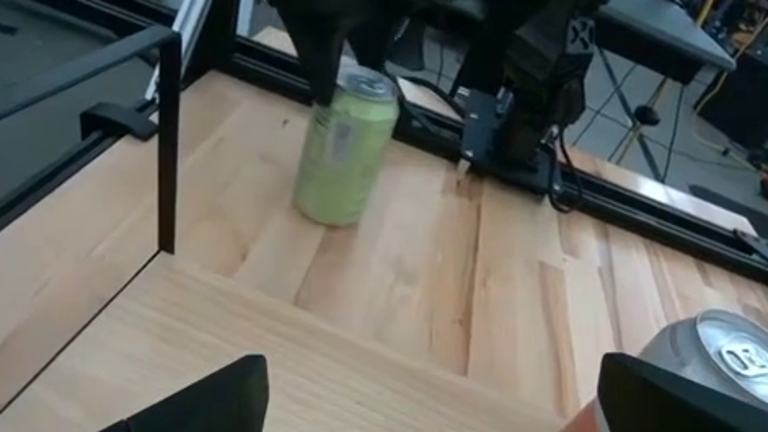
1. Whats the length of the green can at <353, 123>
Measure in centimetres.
About 13 cm, I think.
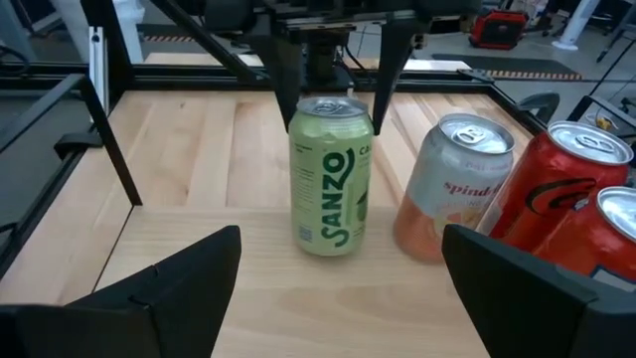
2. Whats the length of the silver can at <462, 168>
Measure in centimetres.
About 14 cm, I think.
